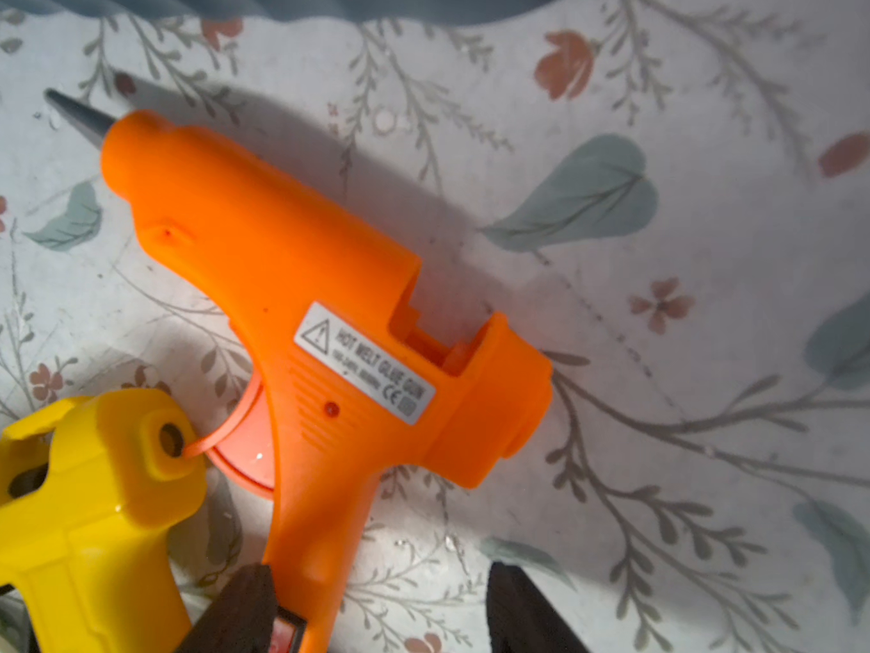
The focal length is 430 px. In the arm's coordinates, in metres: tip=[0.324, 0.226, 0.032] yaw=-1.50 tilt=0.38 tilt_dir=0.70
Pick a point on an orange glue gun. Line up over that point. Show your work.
Orange glue gun: at (364, 398)
Where the gripper would land: (399, 538)
Gap right in the picture ≈ -0.003 m
Gap up in the picture ≈ 0.043 m
Picture right, in the arm's axes = (cos(yaw), sin(yaw)) = (cos(-1.50), sin(-1.50)) = (0.071, -0.997)
Picture up, in the arm's axes = (-sin(yaw), cos(yaw)) = (0.997, 0.071)
Move = gap right * picture right + gap up * picture up = -0.003 * (0.071, -0.997) + 0.043 * (0.997, 0.071) = (0.043, 0.006) m
Goal = tip + move = (0.324, 0.226) + (0.043, 0.006) = (0.367, 0.232) m
Length of the move = sqrt(0.043^2 + 0.006^2) = 0.043 m
Lined up before the move (within 0.02 m)? 0.043 >= 0.02, so no
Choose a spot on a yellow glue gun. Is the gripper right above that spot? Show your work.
Yellow glue gun: at (48, 516)
Where the gripper would land: (399, 538)
Gap right in the picture ≈ -0.078 m
Gap up in the picture ≈ 0.013 m
Picture right, in the arm's axes = (cos(yaw), sin(yaw)) = (cos(-1.50), sin(-1.50)) = (0.071, -0.997)
Picture up, in the arm's axes = (-sin(yaw), cos(yaw)) = (0.997, 0.071)
Move = gap right * picture right + gap up * picture up = -0.078 * (0.071, -0.997) + 0.013 * (0.997, 0.071) = (0.007, 0.079) m
Goal = tip + move = (0.324, 0.226) + (0.007, 0.079) = (0.331, 0.305) m
Length of the move = sqrt(0.007^2 + 0.079^2) = 0.079 m
Lined up (within 0.02 m)? 0.079 >= 0.02, so no
